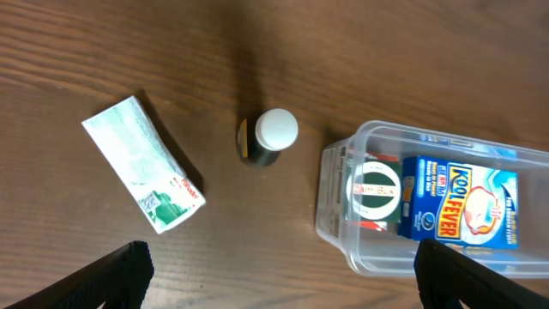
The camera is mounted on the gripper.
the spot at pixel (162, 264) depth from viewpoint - 27.6 centimeters.
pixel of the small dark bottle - (273, 135)
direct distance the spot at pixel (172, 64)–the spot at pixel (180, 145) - 8.5 centimeters.
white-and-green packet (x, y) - (144, 176)
